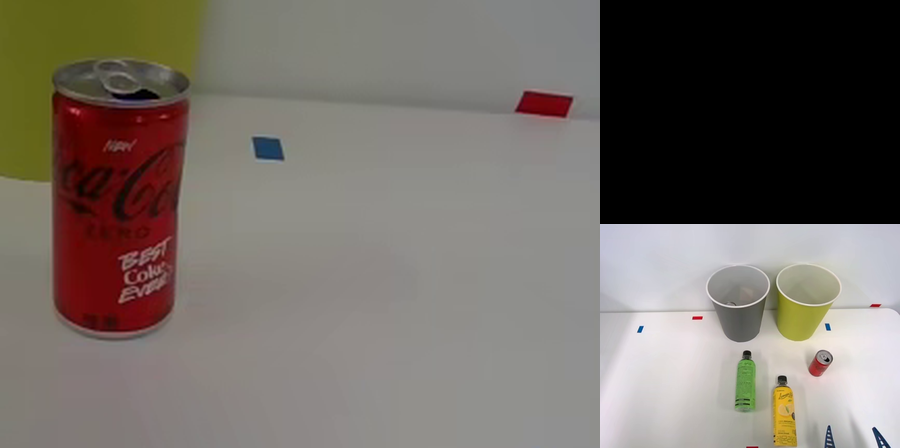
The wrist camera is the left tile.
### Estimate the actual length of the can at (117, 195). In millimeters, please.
Around 111mm long.

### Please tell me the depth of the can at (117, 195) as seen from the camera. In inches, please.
Estimated at 11.9in.

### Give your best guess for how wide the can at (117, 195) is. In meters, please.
Just about 0.049m.

